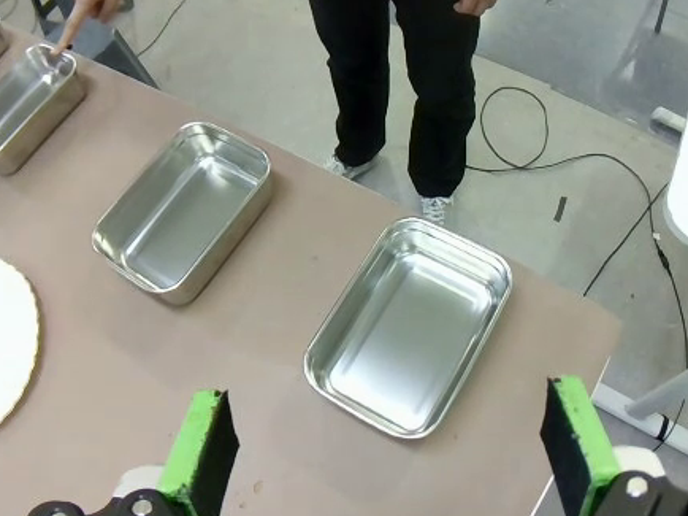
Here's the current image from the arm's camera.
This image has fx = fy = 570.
depth of the spot at (x=26, y=169)
Use inches.
26.8 inches
Would the container at (x=22, y=100) be farther from the viewpoint than the spot at (x=103, y=392)?
yes
Tell me how far into the scene the spot at (x=260, y=172) sits, measured from the camera. Use inches.
23.5 inches
camera distance: the spot at (x=357, y=199) less than the spot at (x=148, y=51)?
yes
Checking: how far is the spot at (x=579, y=124) from my camera right now (inches)?
68.3 inches
Checking: how far is the spot at (x=680, y=294) from my camera right now (inches)?
56.7 inches
Kindly provide the distance between the spot at (x=579, y=124) and the container at (x=22, y=100). Use inches.
63.4 inches
